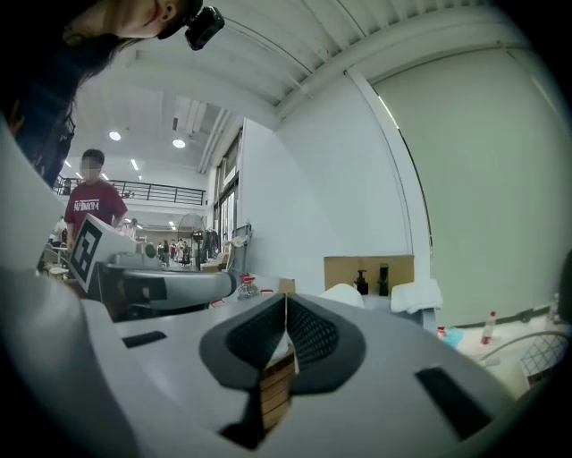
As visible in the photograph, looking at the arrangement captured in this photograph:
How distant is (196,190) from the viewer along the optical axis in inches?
208.66

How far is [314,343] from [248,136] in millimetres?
3061

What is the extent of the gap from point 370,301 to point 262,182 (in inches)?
67.42

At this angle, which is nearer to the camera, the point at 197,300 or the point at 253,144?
the point at 197,300

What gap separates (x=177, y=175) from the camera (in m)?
4.69

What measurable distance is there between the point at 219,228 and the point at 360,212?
4331 millimetres

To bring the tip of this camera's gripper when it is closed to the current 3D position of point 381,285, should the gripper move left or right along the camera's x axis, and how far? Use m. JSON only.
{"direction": "right", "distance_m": 0.501}

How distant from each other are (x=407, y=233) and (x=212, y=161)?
20.436 ft

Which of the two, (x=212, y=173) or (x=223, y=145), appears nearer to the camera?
(x=223, y=145)

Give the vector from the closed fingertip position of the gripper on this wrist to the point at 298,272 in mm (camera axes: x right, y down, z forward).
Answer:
(126, 375, 1082)

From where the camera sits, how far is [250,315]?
0.08 meters

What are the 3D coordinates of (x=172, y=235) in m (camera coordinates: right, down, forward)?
(-4.706, 0.415, 4.564)

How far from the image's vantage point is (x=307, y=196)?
3.797ft

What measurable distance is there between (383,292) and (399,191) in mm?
563

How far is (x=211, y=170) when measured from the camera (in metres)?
5.06

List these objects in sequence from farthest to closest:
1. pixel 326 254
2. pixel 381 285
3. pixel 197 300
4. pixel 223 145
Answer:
pixel 223 145 > pixel 326 254 > pixel 381 285 > pixel 197 300

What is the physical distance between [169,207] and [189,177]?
1597 millimetres

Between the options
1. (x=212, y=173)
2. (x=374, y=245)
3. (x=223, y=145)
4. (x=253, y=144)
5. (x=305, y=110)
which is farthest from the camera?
(x=212, y=173)

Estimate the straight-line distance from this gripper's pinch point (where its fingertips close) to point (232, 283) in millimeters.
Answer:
46

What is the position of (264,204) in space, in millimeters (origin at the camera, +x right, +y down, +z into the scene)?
(-267, -271, 1681)

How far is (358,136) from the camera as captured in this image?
80.6 cm

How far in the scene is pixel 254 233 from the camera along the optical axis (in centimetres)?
185.1

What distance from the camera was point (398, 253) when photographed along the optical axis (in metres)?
0.62

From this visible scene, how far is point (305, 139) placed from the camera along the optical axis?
120.6 cm

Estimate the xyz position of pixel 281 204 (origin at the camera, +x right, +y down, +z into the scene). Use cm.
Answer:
(-4.3, -22.9, 142.6)

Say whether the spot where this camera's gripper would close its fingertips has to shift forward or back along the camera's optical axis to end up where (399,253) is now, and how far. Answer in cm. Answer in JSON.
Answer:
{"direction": "forward", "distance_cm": 51.4}

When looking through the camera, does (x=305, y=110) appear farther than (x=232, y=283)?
Yes
